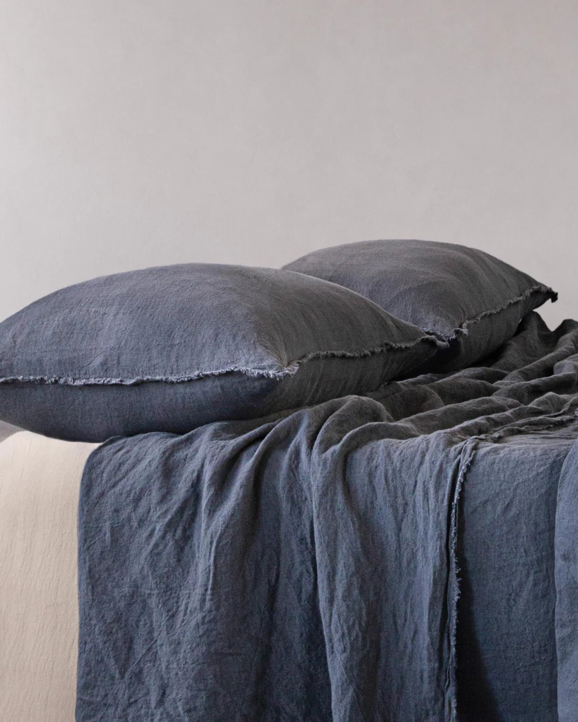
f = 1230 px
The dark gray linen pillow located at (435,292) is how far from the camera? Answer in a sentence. From where the picture was taken, the dark gray linen pillow located at (435,292) is about 8.3 ft away.
